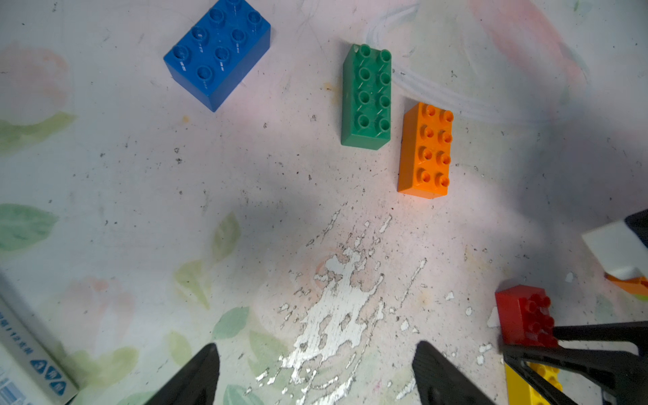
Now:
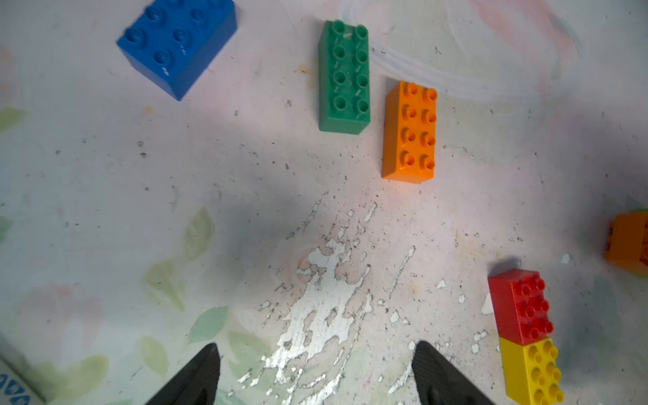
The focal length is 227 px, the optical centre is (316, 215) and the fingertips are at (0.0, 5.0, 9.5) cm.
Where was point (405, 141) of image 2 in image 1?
[422, 159]
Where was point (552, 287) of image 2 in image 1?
[556, 304]
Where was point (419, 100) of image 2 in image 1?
[436, 121]
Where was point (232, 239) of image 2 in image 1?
[256, 243]
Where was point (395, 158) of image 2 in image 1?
[412, 175]
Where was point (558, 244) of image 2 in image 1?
[562, 263]
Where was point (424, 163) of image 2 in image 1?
[439, 180]
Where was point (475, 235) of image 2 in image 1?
[484, 251]
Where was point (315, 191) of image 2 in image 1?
[335, 201]
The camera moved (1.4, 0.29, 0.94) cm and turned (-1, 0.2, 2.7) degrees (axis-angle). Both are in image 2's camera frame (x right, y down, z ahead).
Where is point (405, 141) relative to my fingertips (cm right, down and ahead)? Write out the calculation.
In image 1: (422, 159)
Lens distortion: small
Corrected for the turn = (422, 159) rotated by (1, -0.2, -2.7) degrees = (419, 150)
Disparity in x = 419 - 405 = 14 px
Pixels from centre = 419 - 316 = 103 px
Depth = (focal length · move right - pixels from centre · move ahead) / disparity = (227 · 1.4 - 103 · 0.94) / 14 = (317.8 - 96.82) / 14 = 220.98 / 14 = 15.8 cm
Right of the camera ≈ 6.2 cm
Down from the camera ≈ -4.9 cm
Offset = (right, down, depth) - fingertips = (6.2, -4.9, 15.8) - (0.0, 5.0, 9.5) = (6.2, -9.9, 6.3) cm
Would closing now pinch that exact spot? no
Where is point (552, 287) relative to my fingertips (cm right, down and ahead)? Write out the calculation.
In image 1: (556, 304)
Lens distortion: small
Corrected for the turn = (556, 304) rotated by (1, -0.2, -2.7) degrees = (557, 288)
Disparity in x = 557 - 552 = 5 px, too small to triangulate
Estimated depth ≈ 21.4 cm
Right of the camera ≈ 22.3 cm
Down from the camera ≈ 6.3 cm
Offset = (right, down, depth) - fingertips = (22.3, 6.3, 21.4) - (0.0, 5.0, 9.5) = (22.3, 1.3, 11.9) cm
Would closing now pinch that exact spot? no
